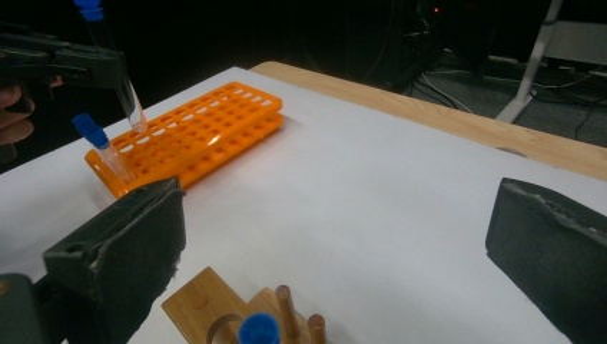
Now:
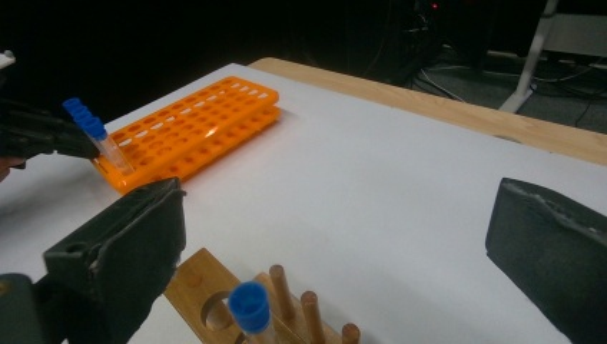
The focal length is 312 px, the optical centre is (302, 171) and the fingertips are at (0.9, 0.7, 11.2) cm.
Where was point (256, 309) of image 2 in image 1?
[267, 341]
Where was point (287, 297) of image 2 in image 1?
[292, 317]
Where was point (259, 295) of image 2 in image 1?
[270, 328]
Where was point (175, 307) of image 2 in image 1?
[180, 330]
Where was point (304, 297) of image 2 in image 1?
[311, 321]
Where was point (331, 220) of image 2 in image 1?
[335, 232]
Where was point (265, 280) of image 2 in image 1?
[269, 295]
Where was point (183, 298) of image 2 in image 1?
[188, 321]
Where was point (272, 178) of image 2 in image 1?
[275, 188]
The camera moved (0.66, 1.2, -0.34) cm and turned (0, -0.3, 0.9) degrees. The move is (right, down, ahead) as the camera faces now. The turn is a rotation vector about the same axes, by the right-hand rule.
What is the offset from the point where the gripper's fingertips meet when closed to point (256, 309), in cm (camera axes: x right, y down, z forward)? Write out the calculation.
In image 1: (267, 341)
Lens distortion: small
Without the rotation = (267, 341) rotated by (0, 0.3, -0.9) degrees = (271, 341)
Shift in y = 341 - 309 = 32 px
Pixels from centre = 341 - 171 = 170 px
Depth = (focal length * move down - pixels from centre * move ahead) / shift = (312 * 1.2 - 170 * (-0.34)) / 32 = (374.4 - (-57.8)) / 32 = 432.2 / 32 = 13.5 cm
Right of the camera = (x - centre x) * depth / focal length = (256 - 302) * 13.5 / 312 = -2.0 cm
Down from the camera = (y - centre y) * depth / focal length = (309 - 171) * 13.5 / 312 = 6.0 cm
From the fingertips = (right, down, depth) - fingertips = (-2.0, 6.0, 13.5) - (0.9, 0.7, 11.2) = (-2.9, 5.3, 2.3) cm
Between the fingers? no
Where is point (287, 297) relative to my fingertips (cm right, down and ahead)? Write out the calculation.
In image 1: (292, 317)
Lens distortion: small
Without the rotation = (292, 317) rotated by (0, 0.3, -0.9) degrees = (296, 317)
Shift in y = 317 - 297 = 20 px
Pixels from centre = 317 - 171 = 146 px
Depth = (focal length * move down - pixels from centre * move ahead) / shift = (312 * 1.2 - 146 * (-0.34)) / 20 = (374.4 - (-49.64)) / 20 = 424.04 / 20 = 21.2 cm
Right of the camera = (x - centre x) * depth / focal length = (287 - 302) * 21.2 / 312 = -1.0 cm
Down from the camera = (y - centre y) * depth / focal length = (297 - 171) * 21.2 / 312 = 8.6 cm
From the fingertips = (right, down, depth) - fingertips = (-1.0, 8.6, 21.2) - (0.9, 0.7, 11.2) = (-1.9, 7.9, 10.0) cm
Between the fingers? no
